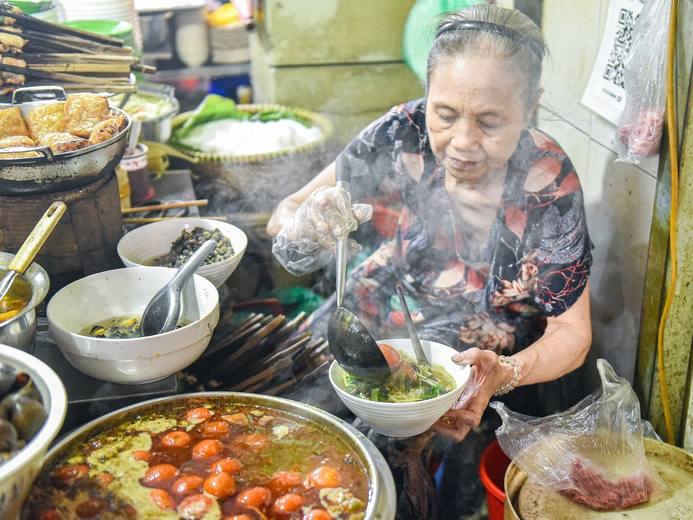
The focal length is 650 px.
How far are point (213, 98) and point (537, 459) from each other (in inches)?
148

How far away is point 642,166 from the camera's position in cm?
261

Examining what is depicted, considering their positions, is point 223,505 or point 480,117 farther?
point 480,117

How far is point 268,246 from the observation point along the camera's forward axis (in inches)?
161

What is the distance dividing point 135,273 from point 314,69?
3.44 metres

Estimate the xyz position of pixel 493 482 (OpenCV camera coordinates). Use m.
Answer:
(0.59, 0.90, 2.60)

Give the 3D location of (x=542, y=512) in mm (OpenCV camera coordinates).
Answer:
(655, 846, 2148)

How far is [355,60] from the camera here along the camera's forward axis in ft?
17.4

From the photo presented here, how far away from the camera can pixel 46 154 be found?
2088 mm

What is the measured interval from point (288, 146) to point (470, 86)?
2.31 metres

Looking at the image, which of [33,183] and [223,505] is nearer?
[223,505]

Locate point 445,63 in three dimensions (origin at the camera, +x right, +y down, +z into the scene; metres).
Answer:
(0.38, -0.75, 2.45)

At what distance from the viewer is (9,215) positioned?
2260mm

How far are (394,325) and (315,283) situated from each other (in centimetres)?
137

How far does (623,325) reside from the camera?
292cm

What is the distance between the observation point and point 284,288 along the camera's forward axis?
4.09 m

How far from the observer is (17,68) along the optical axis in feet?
9.45

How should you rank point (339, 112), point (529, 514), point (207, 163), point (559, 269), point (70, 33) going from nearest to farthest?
point (529, 514) → point (559, 269) → point (70, 33) → point (207, 163) → point (339, 112)

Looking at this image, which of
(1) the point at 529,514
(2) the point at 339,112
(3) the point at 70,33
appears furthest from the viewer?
(2) the point at 339,112

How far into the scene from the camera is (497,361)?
2210mm

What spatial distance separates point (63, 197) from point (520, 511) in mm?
1902

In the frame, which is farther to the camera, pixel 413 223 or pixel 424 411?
pixel 413 223

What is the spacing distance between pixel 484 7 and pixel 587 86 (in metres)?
0.80
